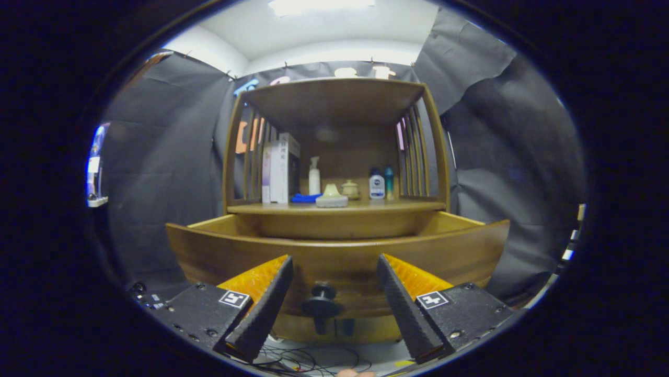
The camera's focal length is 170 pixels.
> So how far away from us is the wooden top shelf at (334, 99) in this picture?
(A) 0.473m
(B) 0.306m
A
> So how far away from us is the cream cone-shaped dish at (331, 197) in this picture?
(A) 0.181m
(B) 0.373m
B
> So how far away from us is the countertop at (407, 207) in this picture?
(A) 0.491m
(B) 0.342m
B
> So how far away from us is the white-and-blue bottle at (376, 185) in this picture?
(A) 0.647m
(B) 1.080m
A
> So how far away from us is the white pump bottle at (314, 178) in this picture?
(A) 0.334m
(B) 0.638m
B
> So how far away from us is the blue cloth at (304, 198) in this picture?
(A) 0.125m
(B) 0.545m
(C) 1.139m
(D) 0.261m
B
